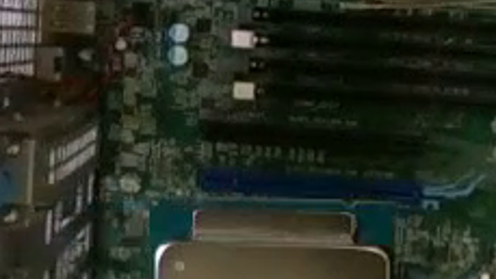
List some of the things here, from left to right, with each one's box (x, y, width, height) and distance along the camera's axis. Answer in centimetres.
1. blue expansion slot: [197, 169, 284, 41]; 35.8 cm
2. black RAM slot: [201, 119, 234, 37]; 35.6 cm

